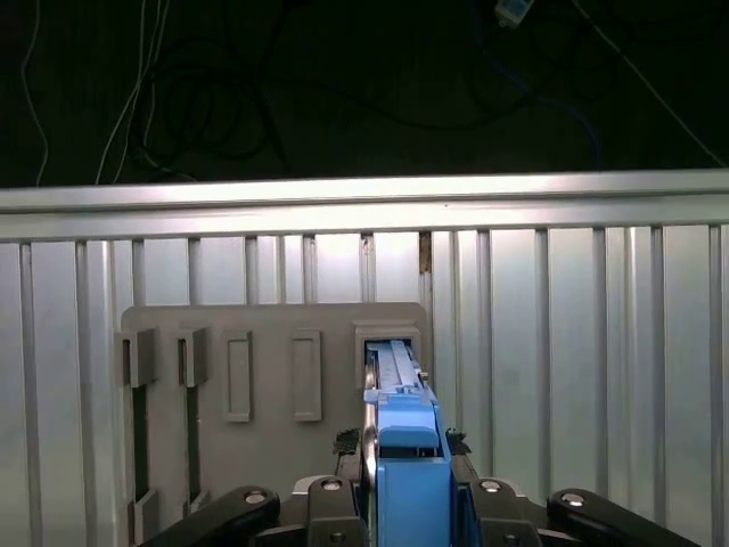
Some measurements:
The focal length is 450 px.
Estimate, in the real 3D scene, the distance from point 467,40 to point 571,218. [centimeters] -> 98.7cm
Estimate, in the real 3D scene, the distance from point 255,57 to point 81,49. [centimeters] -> 46.1cm
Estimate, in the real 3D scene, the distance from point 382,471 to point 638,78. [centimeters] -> 132.5cm
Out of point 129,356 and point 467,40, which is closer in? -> point 129,356
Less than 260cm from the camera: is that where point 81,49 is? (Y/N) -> Y
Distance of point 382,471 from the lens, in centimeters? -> 12.6cm
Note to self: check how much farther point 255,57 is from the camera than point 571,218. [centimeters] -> 82.4cm
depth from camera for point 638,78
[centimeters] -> 111.6cm
